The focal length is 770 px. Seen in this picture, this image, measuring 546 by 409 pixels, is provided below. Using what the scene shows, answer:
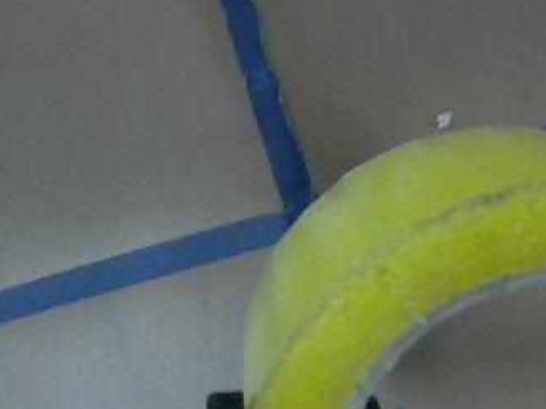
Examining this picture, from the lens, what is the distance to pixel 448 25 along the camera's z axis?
215 mm

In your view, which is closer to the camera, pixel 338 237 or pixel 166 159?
pixel 338 237

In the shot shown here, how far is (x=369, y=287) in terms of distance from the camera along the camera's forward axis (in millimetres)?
129

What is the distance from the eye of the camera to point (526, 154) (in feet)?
0.55

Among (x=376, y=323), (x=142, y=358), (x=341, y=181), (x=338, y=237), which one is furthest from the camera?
(x=142, y=358)

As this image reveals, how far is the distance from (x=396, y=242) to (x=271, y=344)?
0.116ft

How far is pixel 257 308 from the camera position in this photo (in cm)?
20.7

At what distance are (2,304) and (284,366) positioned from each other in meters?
0.12

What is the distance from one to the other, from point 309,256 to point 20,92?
106mm

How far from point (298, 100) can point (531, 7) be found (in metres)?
0.07

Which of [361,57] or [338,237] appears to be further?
[361,57]

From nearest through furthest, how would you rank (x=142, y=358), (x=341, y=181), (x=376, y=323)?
(x=376, y=323) < (x=341, y=181) < (x=142, y=358)

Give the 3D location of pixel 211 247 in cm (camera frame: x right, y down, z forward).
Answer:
(-1.8, 1.3, 22.7)

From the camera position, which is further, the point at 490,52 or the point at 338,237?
the point at 490,52

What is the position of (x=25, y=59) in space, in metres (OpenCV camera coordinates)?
(-0.070, -0.041, 0.213)

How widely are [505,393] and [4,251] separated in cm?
15.6

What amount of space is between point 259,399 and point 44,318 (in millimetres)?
112

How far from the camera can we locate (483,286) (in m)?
0.13

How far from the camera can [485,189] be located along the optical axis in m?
0.14

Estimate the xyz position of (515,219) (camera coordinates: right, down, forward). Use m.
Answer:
(0.039, 0.002, 0.126)

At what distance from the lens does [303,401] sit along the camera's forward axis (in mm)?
135

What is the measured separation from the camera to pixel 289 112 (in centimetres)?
21.9

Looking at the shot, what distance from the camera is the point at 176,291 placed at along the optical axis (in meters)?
0.23
